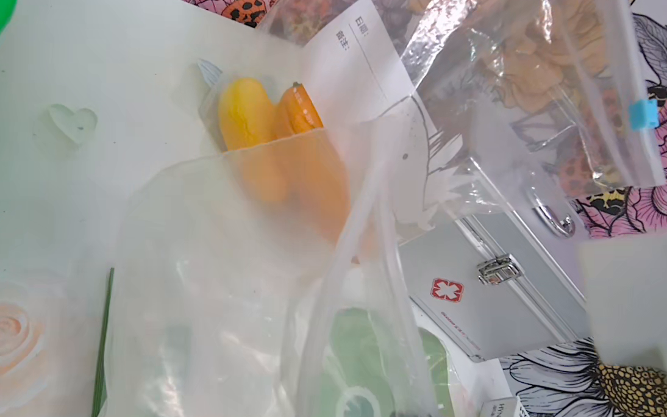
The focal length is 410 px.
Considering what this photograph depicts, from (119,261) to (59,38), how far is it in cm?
18.9

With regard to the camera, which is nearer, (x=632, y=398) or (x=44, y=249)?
(x=44, y=249)

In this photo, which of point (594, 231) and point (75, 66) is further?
point (594, 231)

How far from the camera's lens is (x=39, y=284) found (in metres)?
0.253

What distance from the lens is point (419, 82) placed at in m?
0.310

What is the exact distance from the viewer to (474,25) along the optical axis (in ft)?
0.957

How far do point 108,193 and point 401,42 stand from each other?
0.804ft

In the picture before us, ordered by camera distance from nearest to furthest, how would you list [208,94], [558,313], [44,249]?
[44,249], [208,94], [558,313]

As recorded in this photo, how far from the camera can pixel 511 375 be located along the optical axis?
65.9 cm

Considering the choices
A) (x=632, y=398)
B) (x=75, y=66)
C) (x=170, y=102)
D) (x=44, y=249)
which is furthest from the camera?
(x=632, y=398)

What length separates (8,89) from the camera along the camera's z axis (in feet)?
0.952

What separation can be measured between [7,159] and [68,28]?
0.443 feet

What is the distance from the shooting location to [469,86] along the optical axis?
0.996 feet

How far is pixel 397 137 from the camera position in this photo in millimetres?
319

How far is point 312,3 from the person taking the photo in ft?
1.091

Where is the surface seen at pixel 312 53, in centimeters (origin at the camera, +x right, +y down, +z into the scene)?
(-1.8, -11.4, 32.7)

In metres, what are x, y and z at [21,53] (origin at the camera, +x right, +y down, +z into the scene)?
(-0.243, -0.112, 0.308)

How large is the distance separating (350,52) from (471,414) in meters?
0.421

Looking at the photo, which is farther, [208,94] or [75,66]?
[208,94]

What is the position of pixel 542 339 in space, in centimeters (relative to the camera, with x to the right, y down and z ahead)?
(24.1, 14.3, 48.9)

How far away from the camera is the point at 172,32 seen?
42.5 centimetres

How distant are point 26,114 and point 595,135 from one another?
1.272ft

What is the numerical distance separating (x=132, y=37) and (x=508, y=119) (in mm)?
340
